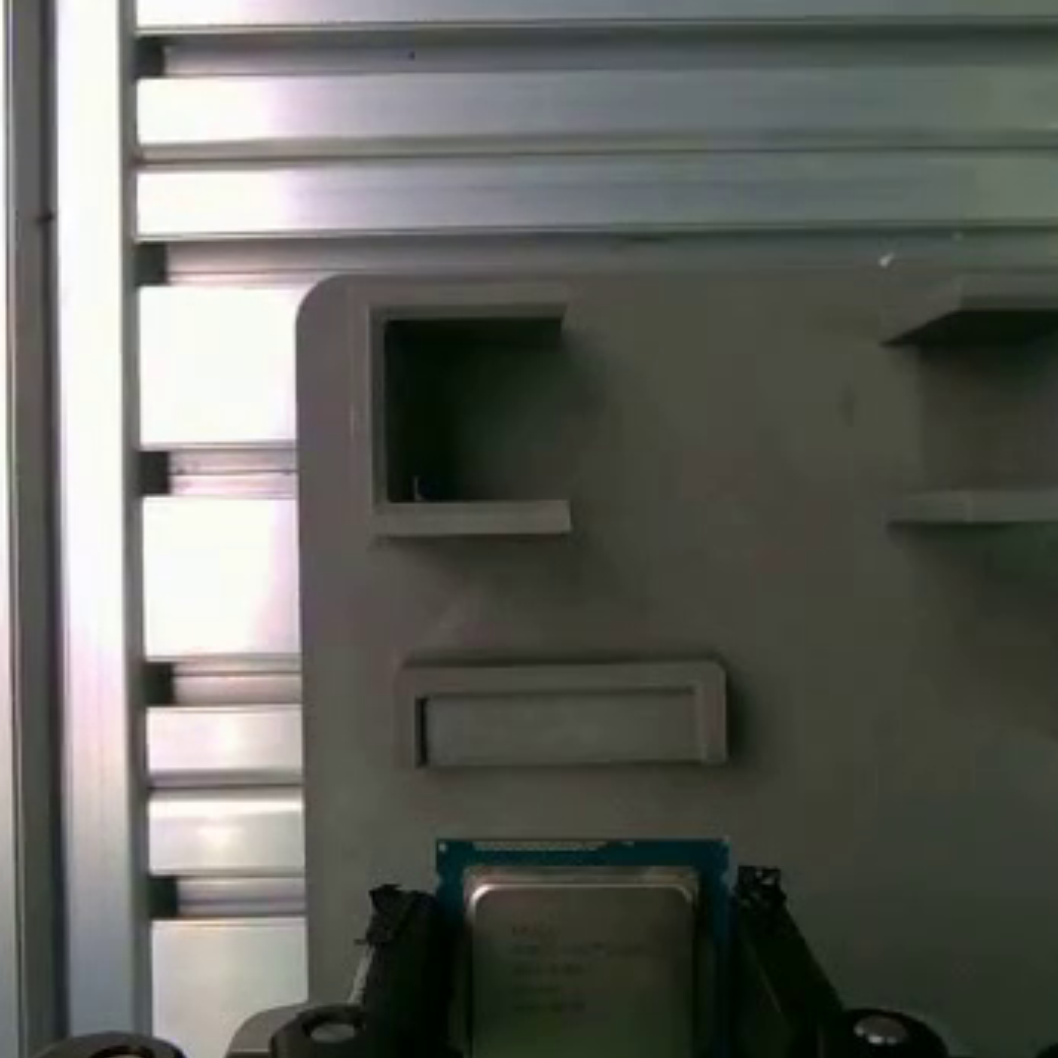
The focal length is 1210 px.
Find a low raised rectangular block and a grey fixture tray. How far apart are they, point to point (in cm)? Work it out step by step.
Low raised rectangular block: pixel (565, 714), depth ≈ 21.2 cm
Grey fixture tray: pixel (879, 669), depth ≈ 22.3 cm
Gap across the image ≈ 5.9 cm
Depth gap = 22.3 - 21.2 = 1.1 cm
Distance = √(gap across the image² + depth gap²) = √(5.9² + 1.1²) = 6.0 cm
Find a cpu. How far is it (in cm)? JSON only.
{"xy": [574, 995], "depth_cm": 14.8}
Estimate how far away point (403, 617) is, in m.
0.22
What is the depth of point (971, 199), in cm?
23.3
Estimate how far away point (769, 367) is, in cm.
22.3
